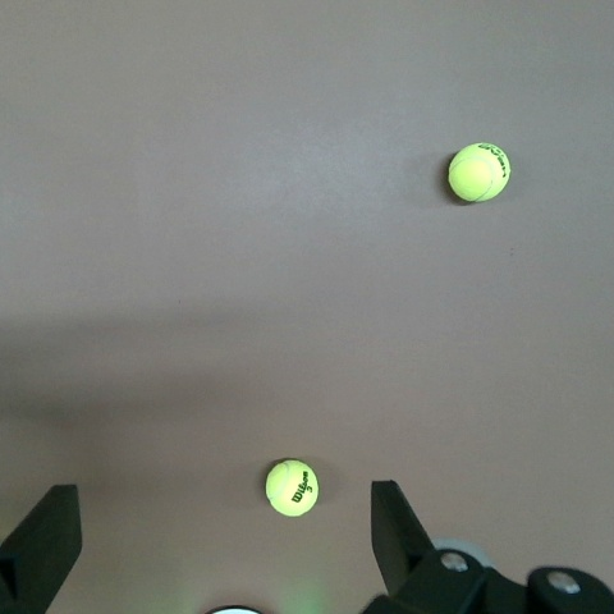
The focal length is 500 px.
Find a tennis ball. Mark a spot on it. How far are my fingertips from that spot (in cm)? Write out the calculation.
Where the fingertips would meet: pixel (226, 489), depth ≈ 16.4 cm
Tennis ball: pixel (479, 166), depth ≈ 55.6 cm
Forward = object depth − fingertip depth = 55.6 − 16.4 = 39.2 cm
Right of the fingertips ≈ 26.0 cm
Down from the fingertips ≈ -22.0 cm
Distance = √(forward² + right² + down²) = √(39.2² + 26.0² + (-22.0)²) = 51.9 cm
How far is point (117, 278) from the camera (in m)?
0.637
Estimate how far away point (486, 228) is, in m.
0.625
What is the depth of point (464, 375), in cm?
65.6
